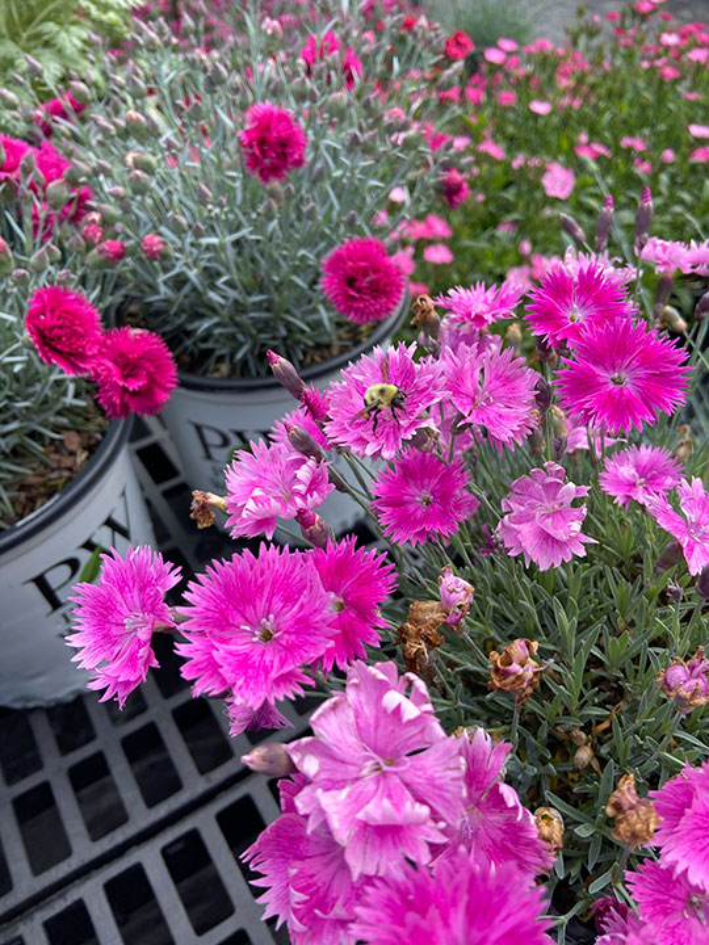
The dianthus plant near (254, 177) to the white plastic nursery pot near (254, 419), how far? Reply in plain English. Estimated: 129 mm.
How long is the white plastic nursery pot near (254, 419) at its longest point? Reply in plain English. That's around 143 mm.
Give the depth of the drainage grate slot near (197, 882) relative to the camera. Reply in plain English. That's 449 mm.
